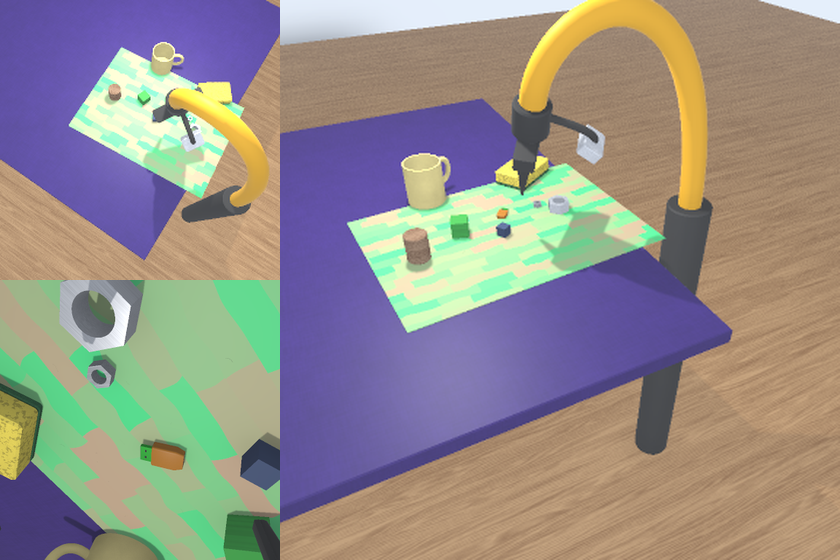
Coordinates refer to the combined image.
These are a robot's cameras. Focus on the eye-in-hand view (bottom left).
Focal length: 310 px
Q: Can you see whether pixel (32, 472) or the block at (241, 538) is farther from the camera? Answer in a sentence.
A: Of pixel (32, 472) and the block at (241, 538), the one with the larger depth is pixel (32, 472).
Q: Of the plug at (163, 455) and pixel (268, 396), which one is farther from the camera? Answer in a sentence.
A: Looking at pixel (268, 396) and the plug at (163, 455), the one further back is the plug at (163, 455).
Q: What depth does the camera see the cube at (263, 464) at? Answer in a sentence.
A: Looking through the camera, the cube at (263, 464) is about 19.0 centimeters away.
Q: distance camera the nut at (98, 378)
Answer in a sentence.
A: The z-distance from the camera to the nut at (98, 378) is 21.0 centimeters.
